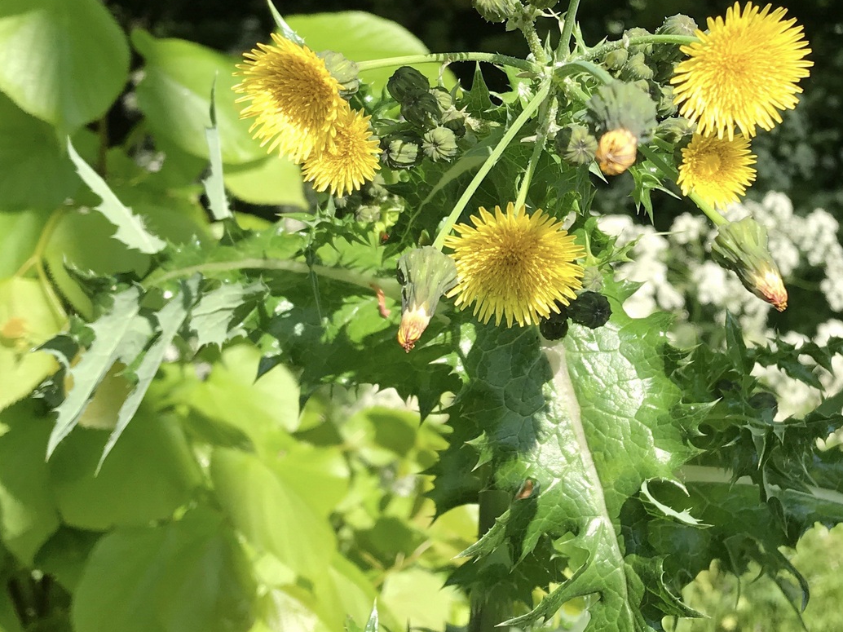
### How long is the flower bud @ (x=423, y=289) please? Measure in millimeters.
18 mm

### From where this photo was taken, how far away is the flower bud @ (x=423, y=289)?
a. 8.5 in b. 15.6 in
a. 8.5 in

